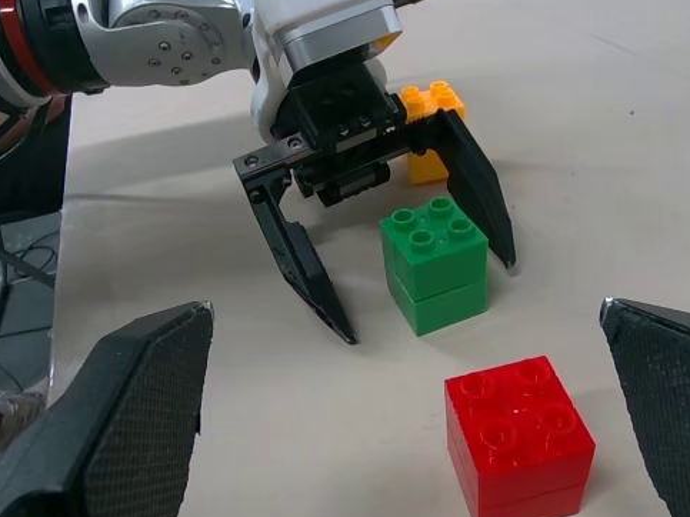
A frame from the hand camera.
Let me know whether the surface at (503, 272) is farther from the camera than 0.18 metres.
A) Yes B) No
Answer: A) Yes
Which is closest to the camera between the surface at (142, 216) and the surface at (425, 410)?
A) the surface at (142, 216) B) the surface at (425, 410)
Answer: B) the surface at (425, 410)
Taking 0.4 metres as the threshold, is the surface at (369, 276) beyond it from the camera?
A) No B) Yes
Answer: A) No
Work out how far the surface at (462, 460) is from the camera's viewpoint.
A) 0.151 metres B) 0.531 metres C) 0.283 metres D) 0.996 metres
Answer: A) 0.151 metres
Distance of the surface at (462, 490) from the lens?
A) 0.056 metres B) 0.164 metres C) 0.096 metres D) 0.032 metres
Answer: B) 0.164 metres
